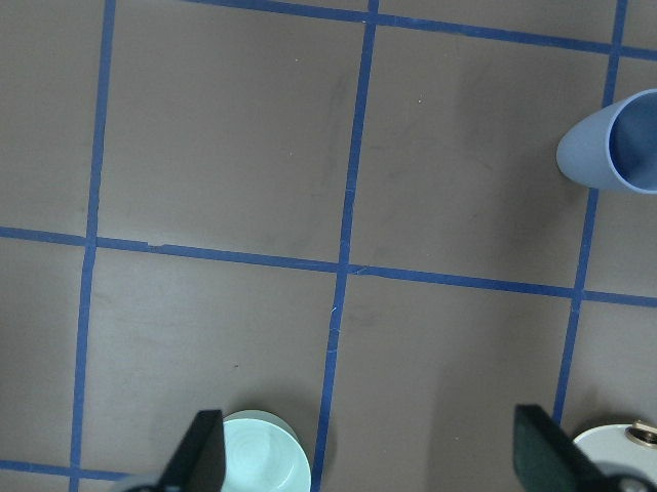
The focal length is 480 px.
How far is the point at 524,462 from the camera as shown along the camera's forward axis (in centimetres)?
13.8

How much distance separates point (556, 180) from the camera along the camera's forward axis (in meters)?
0.466

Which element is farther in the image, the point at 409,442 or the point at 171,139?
the point at 409,442

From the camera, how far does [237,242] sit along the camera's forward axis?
0.466m

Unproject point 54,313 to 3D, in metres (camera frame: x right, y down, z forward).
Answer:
(-0.272, 0.066, 0.470)

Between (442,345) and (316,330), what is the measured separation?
12.8 centimetres

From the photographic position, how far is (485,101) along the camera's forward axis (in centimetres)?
45.7

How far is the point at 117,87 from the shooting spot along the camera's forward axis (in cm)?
45.0

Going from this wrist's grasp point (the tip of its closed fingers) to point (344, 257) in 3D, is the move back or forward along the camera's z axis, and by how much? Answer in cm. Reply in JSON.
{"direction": "forward", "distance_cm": 31.0}

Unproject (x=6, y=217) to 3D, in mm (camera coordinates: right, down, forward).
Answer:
(-314, -27, 460)

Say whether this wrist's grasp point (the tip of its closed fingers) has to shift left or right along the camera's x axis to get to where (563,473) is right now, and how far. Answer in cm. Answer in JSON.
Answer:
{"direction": "right", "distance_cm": 4.4}

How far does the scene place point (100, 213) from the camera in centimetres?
46.1

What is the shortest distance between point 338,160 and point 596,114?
8.93 inches

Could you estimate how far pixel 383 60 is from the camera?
17.78 inches

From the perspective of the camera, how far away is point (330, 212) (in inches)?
18.31

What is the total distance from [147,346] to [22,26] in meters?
0.326

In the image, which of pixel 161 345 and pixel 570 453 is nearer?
pixel 570 453

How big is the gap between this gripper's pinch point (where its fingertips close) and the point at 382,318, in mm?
319

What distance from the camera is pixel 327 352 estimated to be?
47.9cm

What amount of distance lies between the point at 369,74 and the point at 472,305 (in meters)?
0.248

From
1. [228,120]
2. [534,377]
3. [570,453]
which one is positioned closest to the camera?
[570,453]

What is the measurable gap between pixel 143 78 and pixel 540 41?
0.378m

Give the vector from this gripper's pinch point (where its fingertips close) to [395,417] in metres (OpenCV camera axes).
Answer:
(0.055, 0.118, 0.327)

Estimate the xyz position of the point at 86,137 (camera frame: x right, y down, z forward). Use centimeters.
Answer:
(-23.2, -10.3, 45.4)

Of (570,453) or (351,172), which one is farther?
(351,172)

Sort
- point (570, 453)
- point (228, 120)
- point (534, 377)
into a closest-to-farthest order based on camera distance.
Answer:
point (570, 453)
point (228, 120)
point (534, 377)

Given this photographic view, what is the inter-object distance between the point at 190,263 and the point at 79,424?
0.202m
